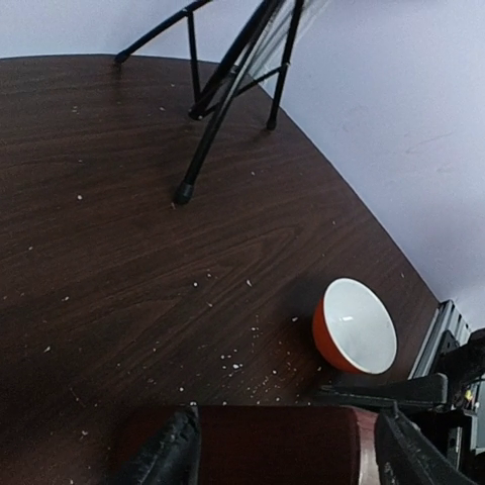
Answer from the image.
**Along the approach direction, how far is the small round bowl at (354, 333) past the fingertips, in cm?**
Roughly 26.8 cm.

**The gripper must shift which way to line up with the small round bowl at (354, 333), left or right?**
Right, I think.

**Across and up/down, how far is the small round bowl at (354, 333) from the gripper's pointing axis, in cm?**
Shift 8.2 cm to the right and 17.8 cm down.

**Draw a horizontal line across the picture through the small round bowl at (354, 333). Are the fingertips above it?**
No.

